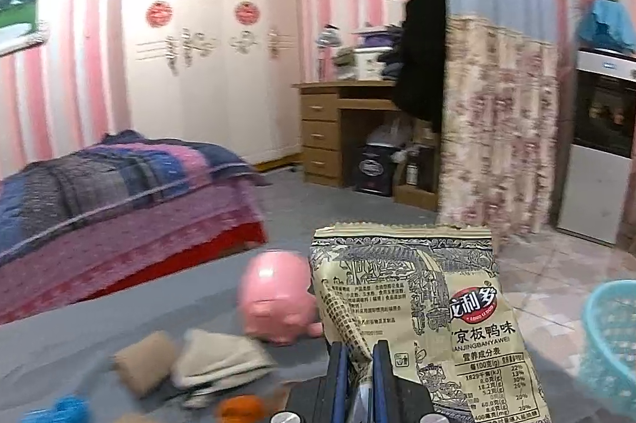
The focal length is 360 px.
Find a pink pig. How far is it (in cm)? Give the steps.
Pixel: (279, 305)
Edges: (266, 251), (285, 344)
Size in pixels = sqrt((285 - 266)^2 + (344 - 251)^2) = 95 px
Real size ≈ 9.5 cm
Depth = focal length * real size / size in pixels = 360 * 9.5 / 95 = 36.0 cm
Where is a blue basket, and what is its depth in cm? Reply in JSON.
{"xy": [611, 325], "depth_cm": 43.7}
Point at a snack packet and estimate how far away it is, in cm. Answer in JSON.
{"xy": [417, 314], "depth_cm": 13.7}
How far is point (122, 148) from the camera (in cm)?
144.3
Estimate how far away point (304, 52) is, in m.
2.844
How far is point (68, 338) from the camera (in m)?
0.327
